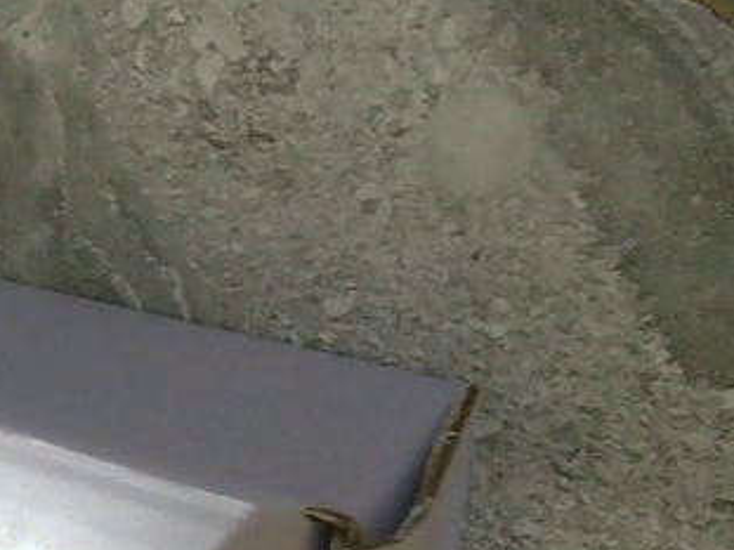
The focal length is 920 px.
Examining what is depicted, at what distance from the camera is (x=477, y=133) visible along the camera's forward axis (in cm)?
10.7

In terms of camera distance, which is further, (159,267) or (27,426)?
(159,267)

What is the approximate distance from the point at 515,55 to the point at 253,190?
3.6 centimetres

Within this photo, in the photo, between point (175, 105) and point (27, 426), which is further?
point (175, 105)

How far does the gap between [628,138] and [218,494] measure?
0.186 ft

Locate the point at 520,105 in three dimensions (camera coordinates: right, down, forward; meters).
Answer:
(0.017, -0.018, 0.104)

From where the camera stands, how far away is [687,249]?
0.101m

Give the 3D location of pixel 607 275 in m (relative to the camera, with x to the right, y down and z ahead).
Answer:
(0.026, 0.000, 0.105)

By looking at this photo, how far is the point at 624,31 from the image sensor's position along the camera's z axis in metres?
0.099

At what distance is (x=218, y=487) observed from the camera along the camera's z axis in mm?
89

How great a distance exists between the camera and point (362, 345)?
117mm

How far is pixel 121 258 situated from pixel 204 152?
2.1cm

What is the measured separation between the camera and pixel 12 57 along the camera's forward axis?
0.414ft

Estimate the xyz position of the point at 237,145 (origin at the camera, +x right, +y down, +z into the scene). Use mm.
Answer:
(-17, -16, 117)

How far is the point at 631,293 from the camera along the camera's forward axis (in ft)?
0.343

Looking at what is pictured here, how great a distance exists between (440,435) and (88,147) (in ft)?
0.204

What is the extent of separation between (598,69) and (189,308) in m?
0.060

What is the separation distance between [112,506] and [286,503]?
0.020 meters

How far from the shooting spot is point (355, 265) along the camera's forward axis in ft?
0.378

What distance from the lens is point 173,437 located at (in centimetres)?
9.7
